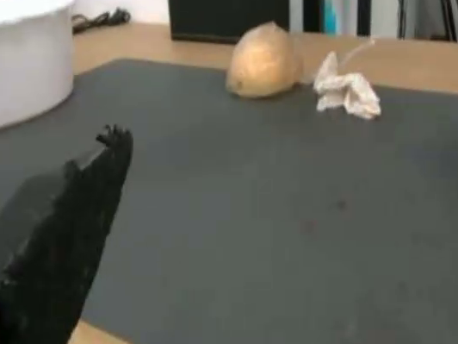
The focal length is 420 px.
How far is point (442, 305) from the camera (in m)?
0.240
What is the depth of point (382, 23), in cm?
184.0
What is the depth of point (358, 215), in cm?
31.3
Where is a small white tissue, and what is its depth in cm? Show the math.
Location: (349, 90)
Edges: (314, 79), (371, 89)
Apparent span = √((371 − 314)² + (89 − 79)²) = 58 px
Physical span ≈ 6.8 cm
Depth = focal length × physical span ÷ apparent span = 420 × 6.8 ÷ 58 = 49.2 cm
